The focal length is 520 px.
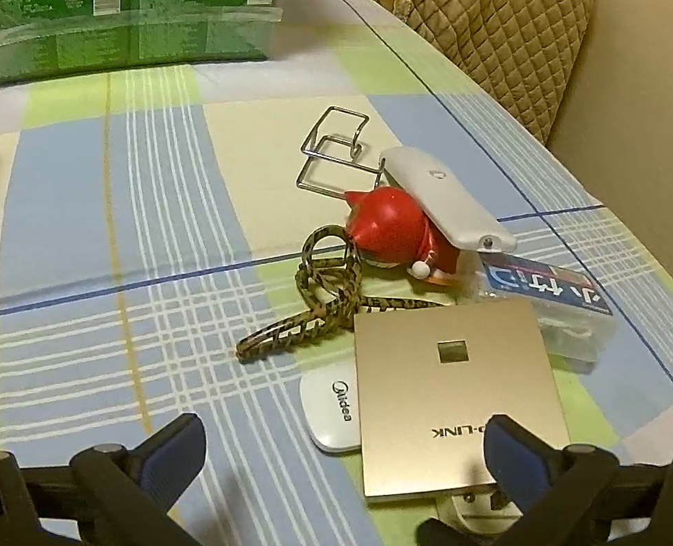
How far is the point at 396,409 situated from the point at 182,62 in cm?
37.6

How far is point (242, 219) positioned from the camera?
31.0cm

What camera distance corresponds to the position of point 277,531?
189 mm

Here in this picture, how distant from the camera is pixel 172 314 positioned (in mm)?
253

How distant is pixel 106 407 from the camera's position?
21.1cm

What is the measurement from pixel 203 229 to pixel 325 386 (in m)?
0.128

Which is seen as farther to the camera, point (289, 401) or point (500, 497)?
point (289, 401)

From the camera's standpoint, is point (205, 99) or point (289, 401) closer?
point (289, 401)

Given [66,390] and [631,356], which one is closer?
[66,390]

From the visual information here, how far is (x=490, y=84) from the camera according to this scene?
0.779m

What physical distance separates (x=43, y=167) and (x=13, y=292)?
11.1cm

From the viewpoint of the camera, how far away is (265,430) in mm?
220

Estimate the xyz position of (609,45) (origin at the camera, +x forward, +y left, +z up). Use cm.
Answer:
(80.3, -50.5, 43.2)

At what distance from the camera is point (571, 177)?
429 mm

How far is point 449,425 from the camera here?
20.0cm

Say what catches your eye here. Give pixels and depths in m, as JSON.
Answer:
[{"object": "braided brown lanyard", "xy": [321, 307], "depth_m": 0.245}, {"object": "small white oval Midea remote", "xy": [328, 415], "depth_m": 0.216}, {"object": "blue label", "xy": [543, 283], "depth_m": 0.262}, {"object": "flat gold square TP-Link panel", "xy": [459, 404], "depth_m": 0.205}, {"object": "plaid tablecloth", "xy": [82, 287], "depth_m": 0.253}, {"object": "red round figurine", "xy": [393, 228], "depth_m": 0.276}]

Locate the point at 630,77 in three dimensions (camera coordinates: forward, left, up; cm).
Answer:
(78.5, -53.0, 36.4)

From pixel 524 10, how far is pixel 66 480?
2.760 ft
